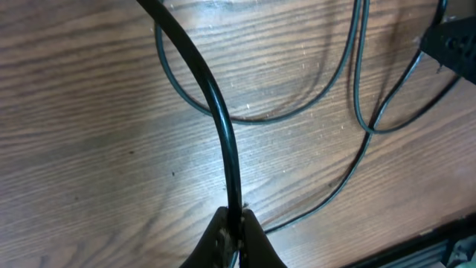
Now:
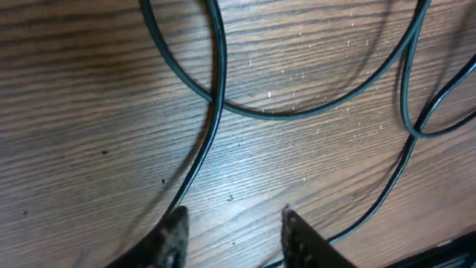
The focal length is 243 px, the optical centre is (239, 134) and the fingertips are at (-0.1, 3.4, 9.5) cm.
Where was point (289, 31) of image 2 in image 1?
[257, 61]
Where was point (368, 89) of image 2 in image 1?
[325, 98]
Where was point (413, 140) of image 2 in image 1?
[368, 136]
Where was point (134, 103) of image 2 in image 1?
[151, 117]
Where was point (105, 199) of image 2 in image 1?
[132, 188]
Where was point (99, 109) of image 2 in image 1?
[128, 121]
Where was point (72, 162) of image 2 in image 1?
[109, 160]
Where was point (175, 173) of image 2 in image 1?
[181, 167]
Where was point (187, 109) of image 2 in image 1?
[188, 119]
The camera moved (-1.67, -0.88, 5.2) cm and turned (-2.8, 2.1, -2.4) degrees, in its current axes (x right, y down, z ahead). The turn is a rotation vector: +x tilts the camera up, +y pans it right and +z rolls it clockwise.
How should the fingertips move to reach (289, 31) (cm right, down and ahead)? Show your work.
Same point in image 1: (257, 61)
Lens distortion: small
Corrected for the turn = (257, 61) rotated by (2.8, -2.1, 2.4) degrees = (252, 49)
Shift in x = 252 − 289 = -37 px
Pixels from centre = 252 − 239 = 13 px
Depth = (focal length × move right − pixels from centre × move ahead) / shift = (243 × (-1.67) − 13 × 5.2) / (-37) = (-405.81 − 67.6) / (-37) = -473.41 / (-37) = 12.8 cm
Right of the camera = (x − centre x) × depth / focal length = (289 − 239) × 12.8 / 243 = 2.6 cm
Down from the camera = (y − centre y) × depth / focal length = (31 − 134) × 12.8 / 243 = -5.4 cm
Offset = (right, down, depth) − fingertips = (2.6, -5.4, 12.8) − (-0.1, 3.4, 9.5) = (2.7, -8.8, 3.3) cm
Between the fingers? no
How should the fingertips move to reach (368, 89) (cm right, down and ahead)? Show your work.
Same point in image 1: (325, 98)
Lens distortion: small
Corrected for the turn = (325, 98) rotated by (2.8, -2.1, 2.4) degrees = (317, 90)
Shift in x = 317 − 368 = -51 px
Pixels from centre = 317 − 239 = 78 px
Depth = (focal length × move right − pixels from centre × move ahead) / shift = (243 × (-1.67) − 78 × 5.2) / (-51) = (-405.81 − 405.6) / (-51) = -811.41 / (-51) = 15.9 cm
Right of the camera ≈ 8.6 cm
Down from the camera ≈ -3.0 cm
Offset = (right, down, depth) − fingertips = (8.6, -3.0, 15.9) − (-0.1, 3.4, 9.5) = (8.7, -6.4, 6.4) cm
Between the fingers? no
